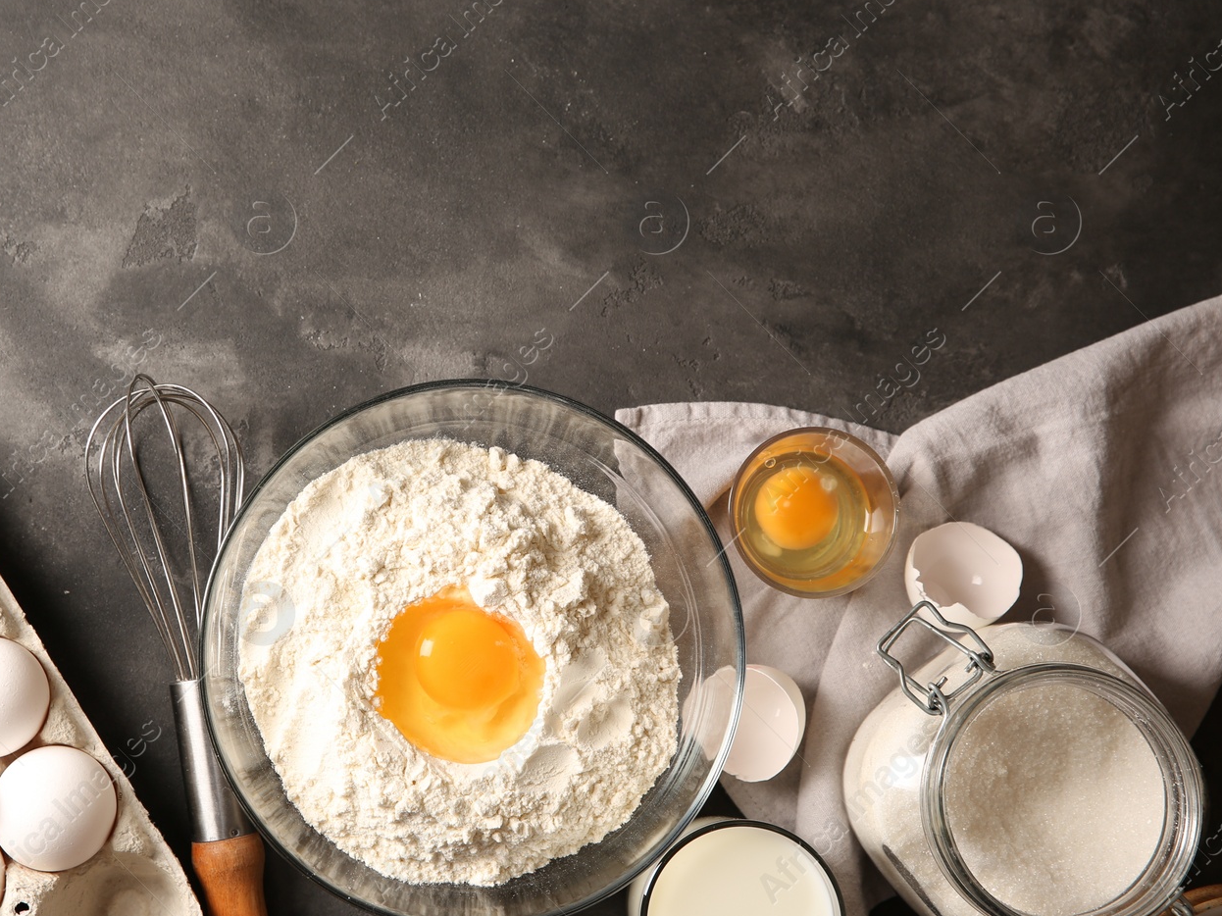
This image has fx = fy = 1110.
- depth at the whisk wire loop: 44.1 cm.
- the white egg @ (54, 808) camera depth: 37.9 cm.
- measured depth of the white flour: 36.7 cm.
